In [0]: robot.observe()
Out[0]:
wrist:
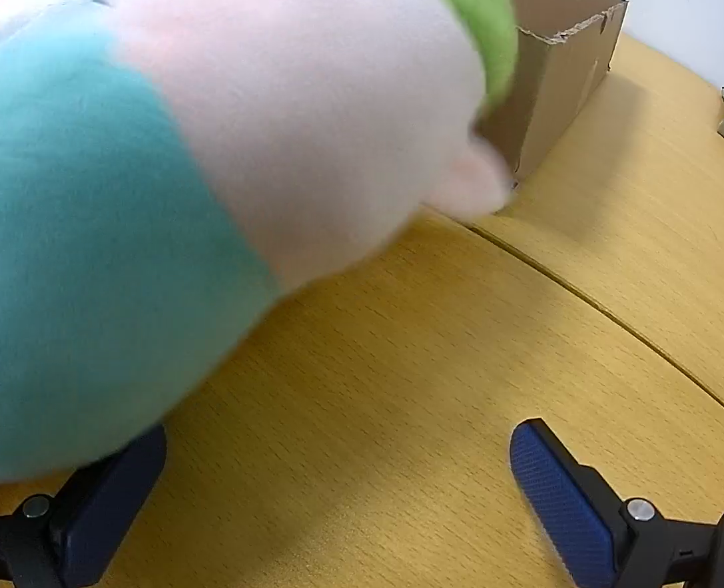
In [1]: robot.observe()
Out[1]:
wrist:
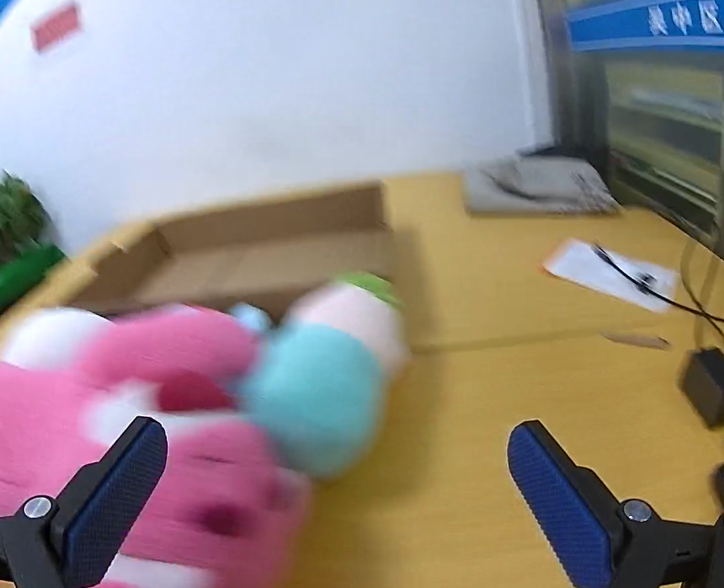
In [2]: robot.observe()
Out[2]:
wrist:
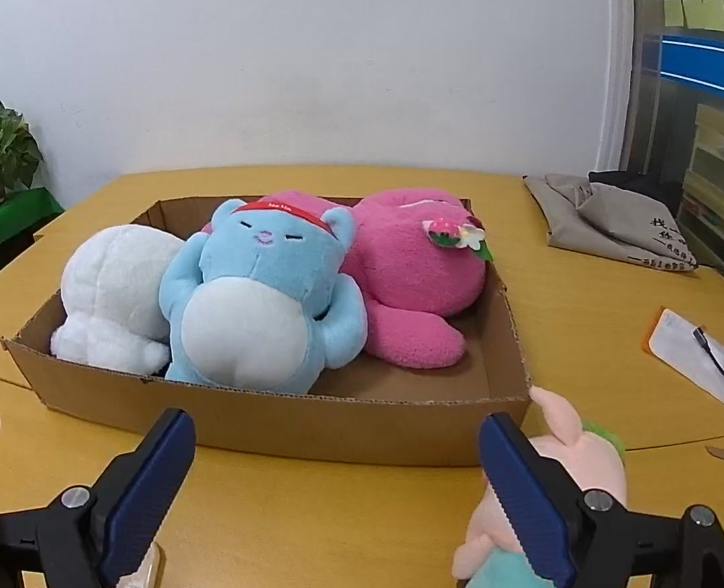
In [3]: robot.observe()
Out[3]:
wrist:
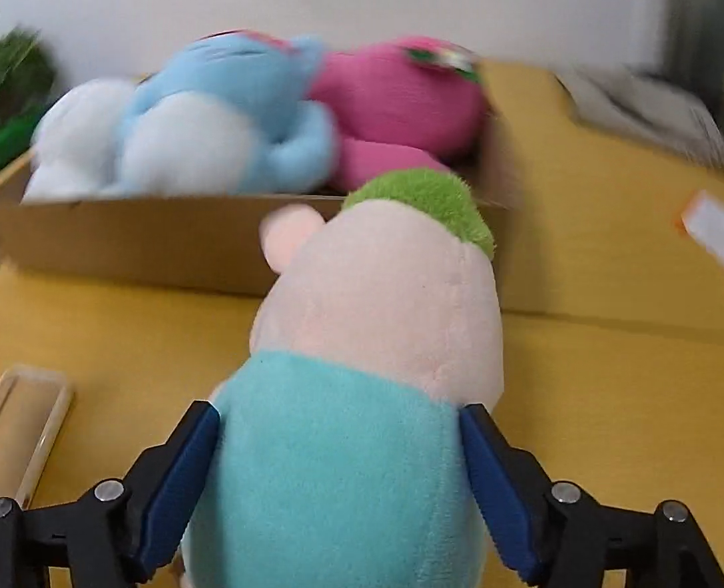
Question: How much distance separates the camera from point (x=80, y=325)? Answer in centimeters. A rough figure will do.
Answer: ~26 cm.

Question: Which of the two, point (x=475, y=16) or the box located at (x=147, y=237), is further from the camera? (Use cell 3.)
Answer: Point (x=475, y=16).

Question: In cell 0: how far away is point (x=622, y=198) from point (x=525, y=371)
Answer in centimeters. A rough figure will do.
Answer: ~13 cm.

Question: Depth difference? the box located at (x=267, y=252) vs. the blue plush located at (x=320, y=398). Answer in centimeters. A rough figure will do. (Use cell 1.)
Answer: ~45 cm.

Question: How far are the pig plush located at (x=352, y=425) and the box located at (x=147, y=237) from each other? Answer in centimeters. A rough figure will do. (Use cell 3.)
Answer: ~21 cm.

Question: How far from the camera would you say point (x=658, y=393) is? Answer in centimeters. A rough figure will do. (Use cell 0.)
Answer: ~11 cm.

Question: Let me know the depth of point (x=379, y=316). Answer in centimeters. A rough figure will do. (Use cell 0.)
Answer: ~14 cm.

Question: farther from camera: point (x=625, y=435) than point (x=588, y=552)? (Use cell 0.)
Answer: Yes.

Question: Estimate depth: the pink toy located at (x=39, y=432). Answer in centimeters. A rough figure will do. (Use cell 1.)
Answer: ~18 cm.

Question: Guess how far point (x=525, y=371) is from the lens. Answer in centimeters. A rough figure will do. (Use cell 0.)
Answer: ~12 cm.

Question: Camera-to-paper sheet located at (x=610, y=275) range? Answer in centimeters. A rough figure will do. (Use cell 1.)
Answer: ~46 cm.

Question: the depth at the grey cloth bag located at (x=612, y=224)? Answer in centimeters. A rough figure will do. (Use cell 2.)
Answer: ~59 cm.

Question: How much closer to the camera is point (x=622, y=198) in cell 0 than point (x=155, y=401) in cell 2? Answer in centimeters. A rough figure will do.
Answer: 8 cm.

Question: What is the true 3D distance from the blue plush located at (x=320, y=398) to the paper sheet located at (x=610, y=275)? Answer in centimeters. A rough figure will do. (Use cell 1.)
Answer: ~42 cm.

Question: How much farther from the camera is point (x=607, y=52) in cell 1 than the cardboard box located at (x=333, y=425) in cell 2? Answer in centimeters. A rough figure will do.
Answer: 45 cm.

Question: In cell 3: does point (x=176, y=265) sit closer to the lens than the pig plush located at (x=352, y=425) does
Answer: No.

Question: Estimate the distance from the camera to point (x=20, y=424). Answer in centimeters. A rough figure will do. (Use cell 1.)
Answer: ~18 cm.

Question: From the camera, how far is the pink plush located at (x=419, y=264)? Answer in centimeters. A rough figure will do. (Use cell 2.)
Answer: ~39 cm.

